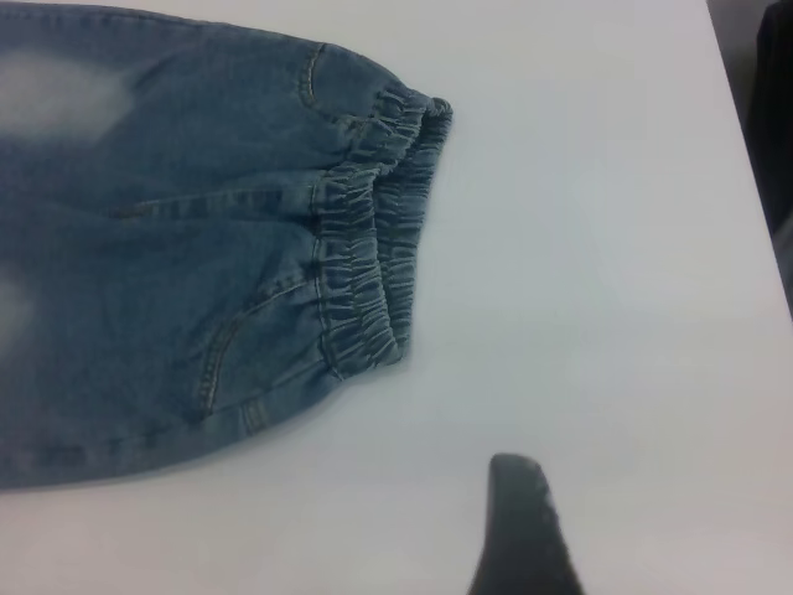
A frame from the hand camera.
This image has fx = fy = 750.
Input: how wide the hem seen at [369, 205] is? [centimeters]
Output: 6.9
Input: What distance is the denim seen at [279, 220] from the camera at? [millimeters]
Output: 514
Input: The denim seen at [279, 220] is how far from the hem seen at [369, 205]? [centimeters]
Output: 6.3
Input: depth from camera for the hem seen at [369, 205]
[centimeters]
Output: 51.2
